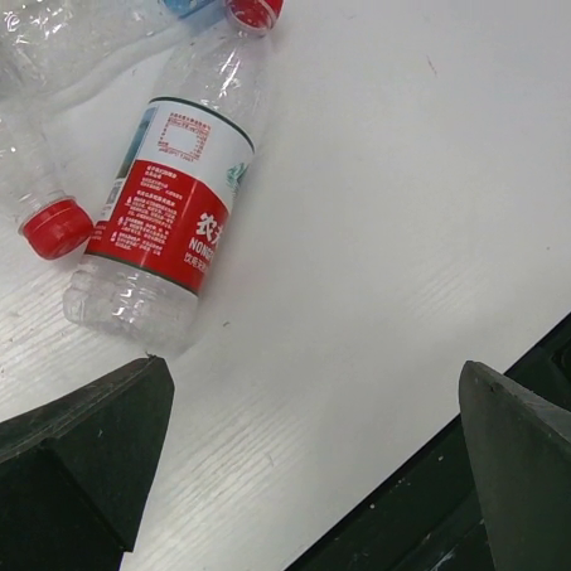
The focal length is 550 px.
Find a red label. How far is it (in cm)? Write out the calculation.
Position in the image: (160, 232)
Edge pixels: (115, 205), (216, 244)
Size in pixels = sqrt((216 - 115)^2 + (244 - 205)^2) = 108 px
Physical size: about 5.4 cm
Distance = focal length * physical size / size in pixels = 550 * 5.4 / 108 = 27.5 cm
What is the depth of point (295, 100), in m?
0.364
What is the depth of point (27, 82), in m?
0.315
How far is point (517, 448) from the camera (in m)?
0.101
